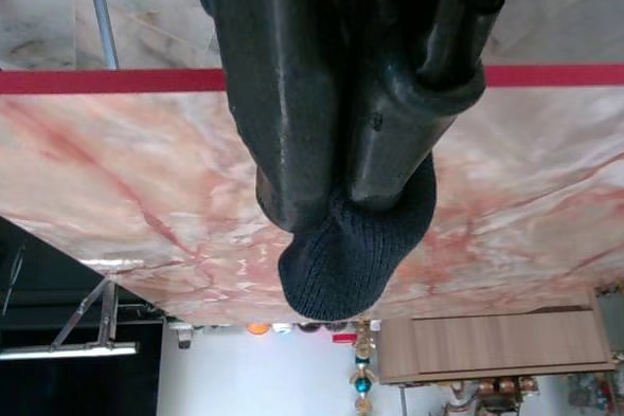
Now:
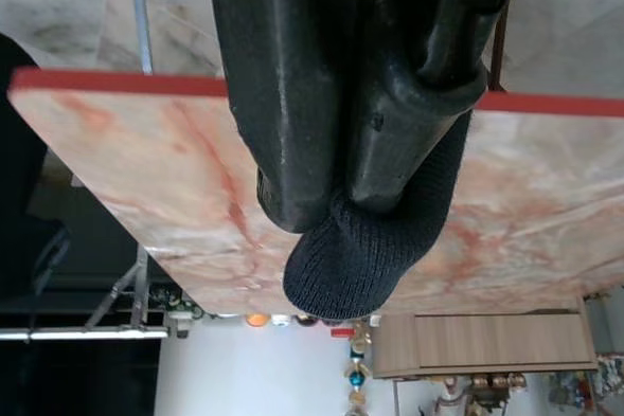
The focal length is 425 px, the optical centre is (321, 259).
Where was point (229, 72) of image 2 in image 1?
on the gripper
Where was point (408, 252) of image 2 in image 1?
on the gripper
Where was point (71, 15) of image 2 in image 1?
[44, 26]
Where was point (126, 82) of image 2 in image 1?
moved
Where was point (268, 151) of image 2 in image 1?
on the gripper
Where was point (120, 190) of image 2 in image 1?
out of view
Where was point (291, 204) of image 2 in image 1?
on the gripper
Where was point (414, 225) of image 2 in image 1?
on the gripper
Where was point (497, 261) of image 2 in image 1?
[470, 261]
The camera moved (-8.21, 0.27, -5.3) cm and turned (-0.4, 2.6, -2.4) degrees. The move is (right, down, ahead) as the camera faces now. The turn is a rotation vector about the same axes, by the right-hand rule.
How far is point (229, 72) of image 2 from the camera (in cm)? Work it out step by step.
Same point in image 1: it moves with the camera, so can't triangulate
Estimated depth ≈ 6.2 cm
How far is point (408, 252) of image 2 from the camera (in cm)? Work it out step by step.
Same point in image 1: it moves with the camera, so can't triangulate
Estimated depth ≈ 8.1 cm
